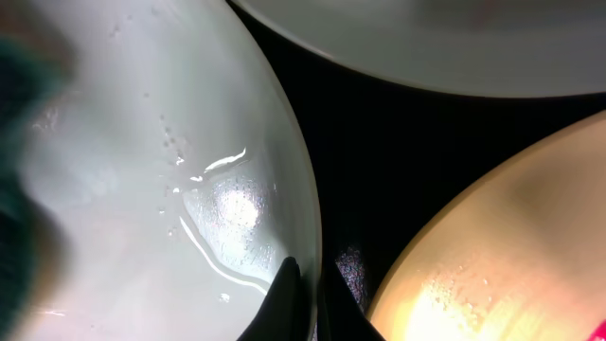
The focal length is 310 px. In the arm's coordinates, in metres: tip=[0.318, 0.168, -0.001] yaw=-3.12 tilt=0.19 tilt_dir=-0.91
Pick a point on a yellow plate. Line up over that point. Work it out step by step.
Yellow plate: pixel (492, 256)
Where the gripper would land: (299, 282)
Gap right in the image ~ 0.058 m
Gap up in the image ~ 0.010 m
Image right, in the arm's axes = (cos(yaw), sin(yaw)) = (cos(-3.12), sin(-3.12)) = (-1.000, -0.022)
Image up, in the arm's axes = (-sin(yaw), cos(yaw)) = (0.022, -1.000)
Move = gap right * image right + gap up * image up = 0.058 * (-1.000, -0.022) + 0.010 * (0.022, -1.000) = (-0.058, -0.011) m
Goal = tip + move = (0.318, 0.168) + (-0.058, -0.011) = (0.260, 0.157) m
Length of the move = sqrt((-0.058)**2 + (-0.011)**2) = 0.059 m
Already lined up (within 0.02 m)? 0.059 >= 0.02, so no
